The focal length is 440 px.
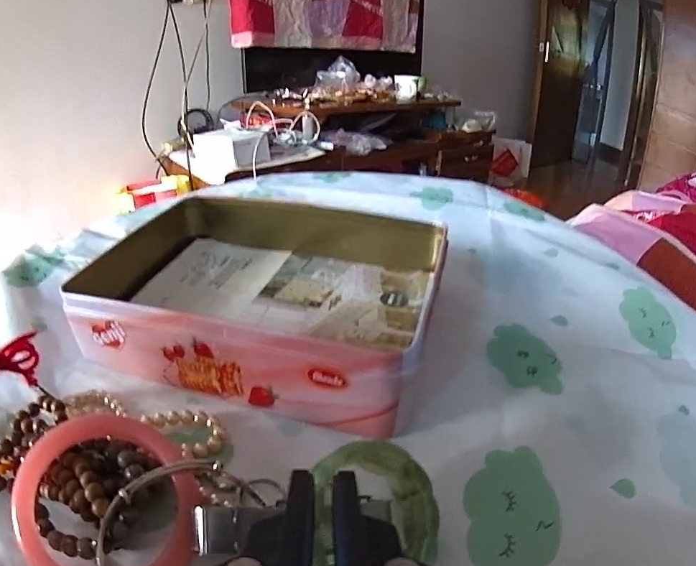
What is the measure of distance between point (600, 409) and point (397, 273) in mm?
163

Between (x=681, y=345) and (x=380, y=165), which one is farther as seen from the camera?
(x=380, y=165)

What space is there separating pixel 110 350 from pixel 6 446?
0.266ft

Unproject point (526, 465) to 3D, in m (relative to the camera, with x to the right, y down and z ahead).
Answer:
(0.080, 0.076, 0.171)

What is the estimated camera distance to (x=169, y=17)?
4.138 ft

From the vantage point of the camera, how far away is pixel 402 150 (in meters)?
1.667

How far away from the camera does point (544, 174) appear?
120.51 inches

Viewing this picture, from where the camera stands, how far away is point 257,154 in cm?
121.4

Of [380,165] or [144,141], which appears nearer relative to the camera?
[144,141]

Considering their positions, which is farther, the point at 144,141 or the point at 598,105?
the point at 598,105

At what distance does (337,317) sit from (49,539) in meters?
0.195

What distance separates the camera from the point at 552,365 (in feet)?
0.753

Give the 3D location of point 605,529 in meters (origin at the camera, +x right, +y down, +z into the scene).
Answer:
(0.110, 0.094, 0.138)

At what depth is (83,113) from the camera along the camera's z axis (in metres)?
1.218

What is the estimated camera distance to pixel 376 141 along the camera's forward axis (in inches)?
61.60

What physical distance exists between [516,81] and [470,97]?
56.7 cm

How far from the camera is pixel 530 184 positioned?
107.22 inches

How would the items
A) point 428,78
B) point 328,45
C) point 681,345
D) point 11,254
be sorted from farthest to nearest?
point 428,78 → point 328,45 → point 11,254 → point 681,345

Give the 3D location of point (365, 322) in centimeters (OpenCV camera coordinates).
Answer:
(1.1, 2.3, 26.0)

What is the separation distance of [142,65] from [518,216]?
4.637 feet

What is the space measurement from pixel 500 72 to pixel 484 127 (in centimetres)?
93.1

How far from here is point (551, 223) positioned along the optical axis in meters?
0.401

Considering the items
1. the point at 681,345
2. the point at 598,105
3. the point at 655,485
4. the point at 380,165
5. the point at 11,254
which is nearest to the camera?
the point at 655,485
